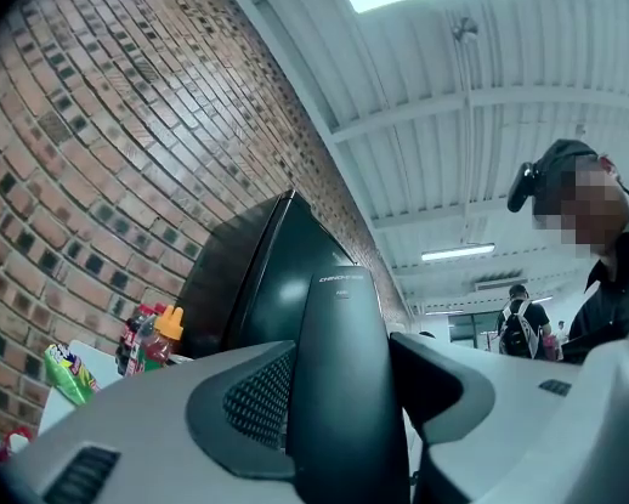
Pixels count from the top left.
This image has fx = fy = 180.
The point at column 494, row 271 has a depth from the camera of 3.0 m.
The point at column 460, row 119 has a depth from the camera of 1.2 m.
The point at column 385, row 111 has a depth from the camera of 1.4 m.
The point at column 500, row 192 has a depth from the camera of 1.7 m.
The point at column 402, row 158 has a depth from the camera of 1.8 m.
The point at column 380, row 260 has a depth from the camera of 2.8 m.
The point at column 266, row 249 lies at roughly 0.3 m from the camera.
